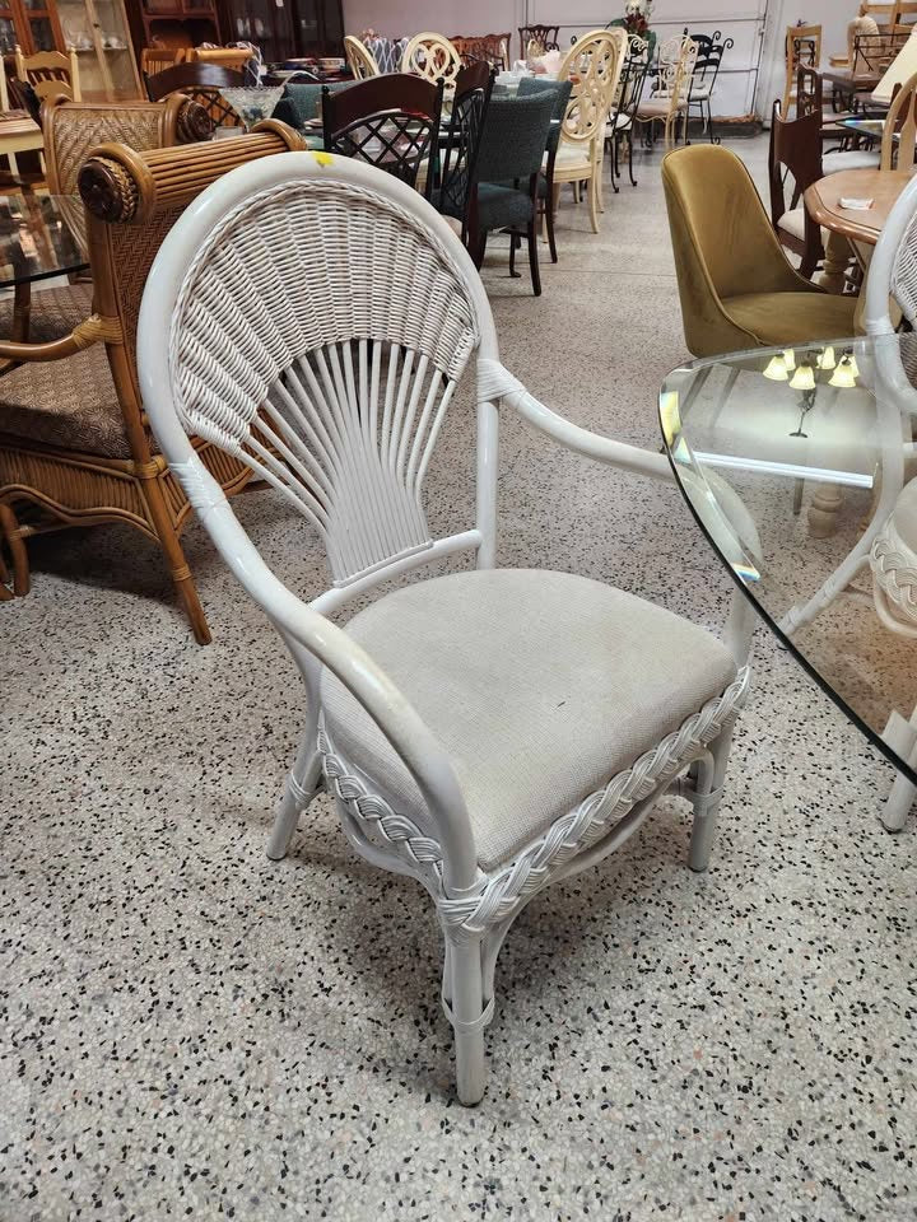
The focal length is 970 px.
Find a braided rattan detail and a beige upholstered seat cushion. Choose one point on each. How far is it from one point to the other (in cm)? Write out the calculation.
Braided rattan detail: pixel (559, 831), depth ≈ 104.2 cm
Beige upholstered seat cushion: pixel (524, 691), depth ≈ 113.4 cm
Offset in the image plane ≈ 14.6 cm
Depth offset = 113.4 - 104.2 = 9.2 cm
Total distance = √(offset in the image plane² + depth offset²) = √(14.6² + 9.2²) = 17.3 cm
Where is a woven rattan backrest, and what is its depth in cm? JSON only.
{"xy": [325, 348], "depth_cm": 128.4}
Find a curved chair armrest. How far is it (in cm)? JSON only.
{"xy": [345, 671], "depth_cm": 92.4}
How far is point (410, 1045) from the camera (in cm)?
127.6
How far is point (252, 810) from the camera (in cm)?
162.0
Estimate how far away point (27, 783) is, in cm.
167.7
